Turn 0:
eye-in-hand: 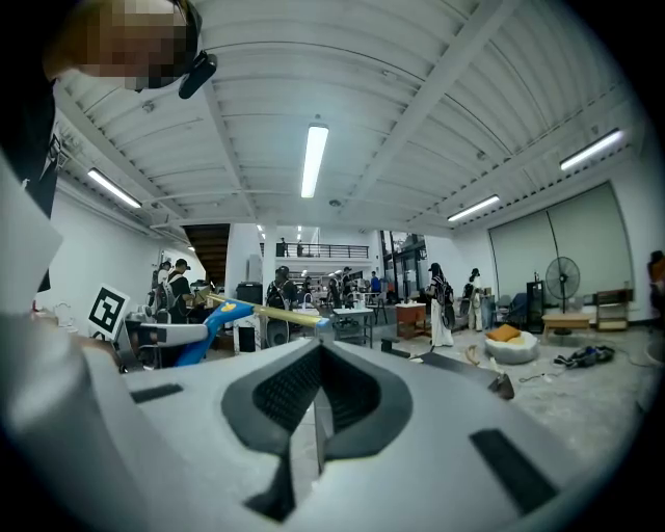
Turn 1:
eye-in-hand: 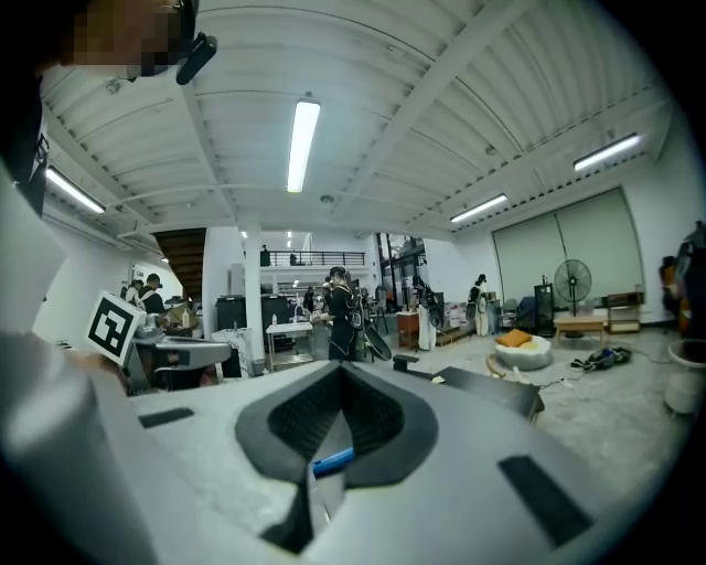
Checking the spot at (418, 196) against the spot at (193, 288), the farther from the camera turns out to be the spot at (193, 288).
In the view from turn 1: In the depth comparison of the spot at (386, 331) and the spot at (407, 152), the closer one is the spot at (407, 152).
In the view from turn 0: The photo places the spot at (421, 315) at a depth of 318 cm.
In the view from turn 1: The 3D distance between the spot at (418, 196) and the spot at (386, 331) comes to 288 cm.
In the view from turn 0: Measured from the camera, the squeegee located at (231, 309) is 23 cm away.
